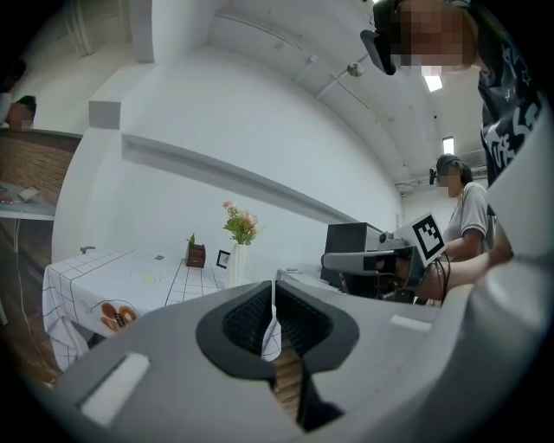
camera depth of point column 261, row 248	1.098 m
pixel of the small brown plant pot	column 195, row 254
